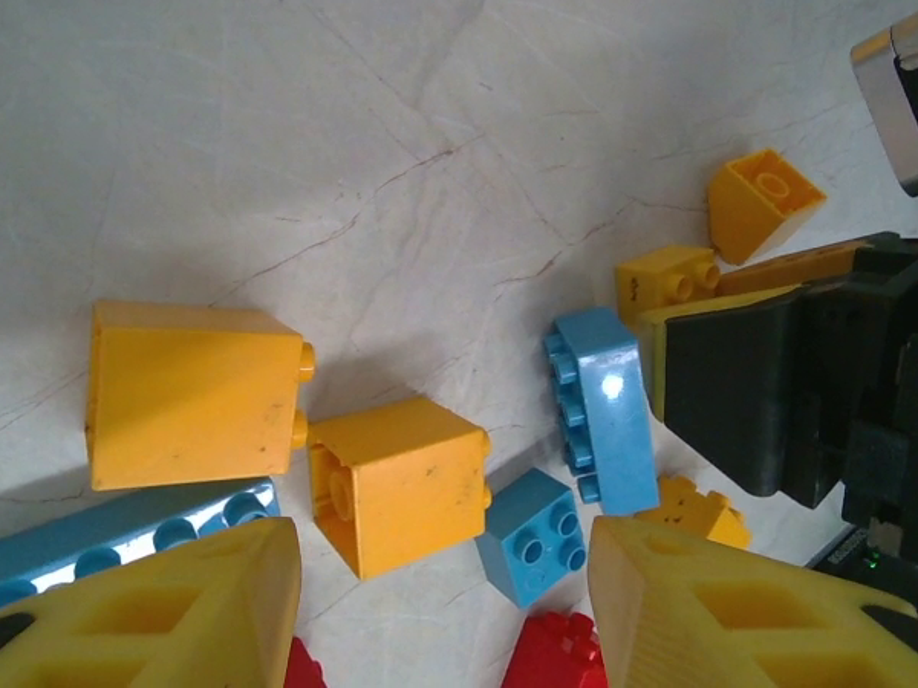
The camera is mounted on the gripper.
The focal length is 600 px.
> If this picture were projected onto a translucent screen, which side would the narrow blue brick seen at (x=135, y=526) be on for someone watching from behind it: left or right?
Right
> Gripper yanks the narrow blue brick seen at (x=135, y=526) sideways, camera view: which way does it go, left or right?
Right
> Someone faces the lens and wants the red block seen at (x=557, y=650). Starting from the yellow cube seen at (x=401, y=493), which way should they reach, their left or right?
Left
> If I drag the eight-stud blue brick seen at (x=591, y=347) straight away from the yellow cube seen at (x=401, y=493), which way does it move in the image, right or left?
Right
